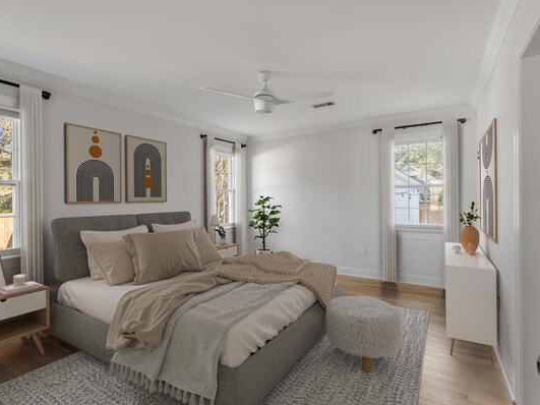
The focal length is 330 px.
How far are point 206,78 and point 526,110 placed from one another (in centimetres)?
272

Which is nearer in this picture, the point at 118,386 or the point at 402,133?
the point at 118,386

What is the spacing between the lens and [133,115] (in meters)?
4.30

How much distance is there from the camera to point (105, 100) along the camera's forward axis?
3.92m

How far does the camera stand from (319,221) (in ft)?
19.3

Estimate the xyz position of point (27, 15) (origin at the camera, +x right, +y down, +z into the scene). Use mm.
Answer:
(-1705, -1314, 2237)

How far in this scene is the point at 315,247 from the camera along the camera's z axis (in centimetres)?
593

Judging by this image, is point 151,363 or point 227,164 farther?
point 227,164

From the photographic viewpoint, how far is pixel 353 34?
2617 millimetres

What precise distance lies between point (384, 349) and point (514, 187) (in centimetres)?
147

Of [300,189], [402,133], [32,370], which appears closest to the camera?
[32,370]

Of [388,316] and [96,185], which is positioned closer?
[388,316]

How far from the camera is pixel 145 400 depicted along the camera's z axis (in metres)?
2.24

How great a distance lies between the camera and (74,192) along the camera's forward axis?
360 cm

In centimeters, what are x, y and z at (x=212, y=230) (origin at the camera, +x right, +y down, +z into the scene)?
(-97, 47, 547)

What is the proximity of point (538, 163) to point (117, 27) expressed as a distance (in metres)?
3.00

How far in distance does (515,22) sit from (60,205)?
4272 millimetres

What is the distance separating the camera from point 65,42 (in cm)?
262

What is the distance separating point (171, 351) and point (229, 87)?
9.01 ft

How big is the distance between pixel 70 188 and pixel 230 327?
8.68ft

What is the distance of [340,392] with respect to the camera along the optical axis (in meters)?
2.36

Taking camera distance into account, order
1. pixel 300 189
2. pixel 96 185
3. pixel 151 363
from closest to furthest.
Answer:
pixel 151 363 → pixel 96 185 → pixel 300 189

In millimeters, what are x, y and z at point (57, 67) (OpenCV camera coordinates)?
(-2058, -1303, 3092)
